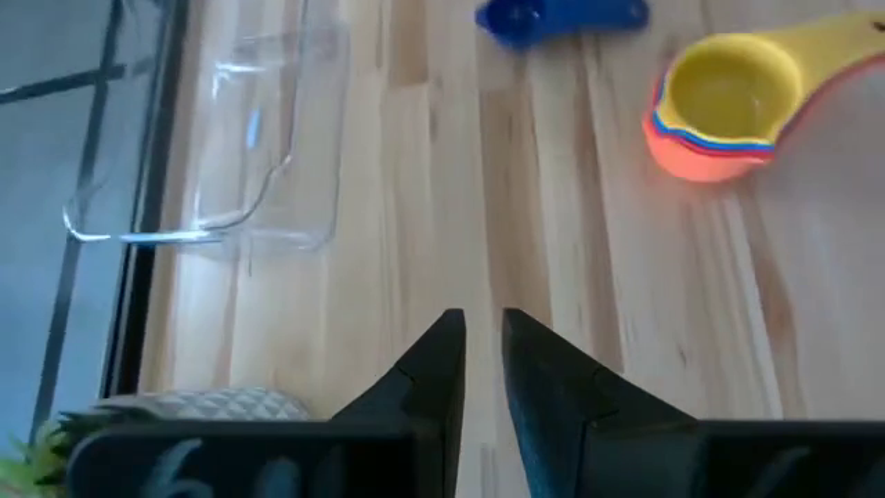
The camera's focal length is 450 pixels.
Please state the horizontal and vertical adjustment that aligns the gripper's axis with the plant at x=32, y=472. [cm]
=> 20 cm to the left and 11 cm down.
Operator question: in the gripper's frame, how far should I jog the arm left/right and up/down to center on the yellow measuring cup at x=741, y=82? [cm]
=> 17 cm to the right and 6 cm up.
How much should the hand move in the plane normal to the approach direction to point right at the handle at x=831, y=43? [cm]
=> 21 cm to the right and 8 cm up.
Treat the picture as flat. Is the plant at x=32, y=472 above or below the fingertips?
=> Below.
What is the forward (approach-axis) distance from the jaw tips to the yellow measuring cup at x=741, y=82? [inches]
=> 8 in.
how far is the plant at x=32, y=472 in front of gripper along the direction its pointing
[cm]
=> 6 cm.
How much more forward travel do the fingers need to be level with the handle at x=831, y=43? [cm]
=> 18 cm.
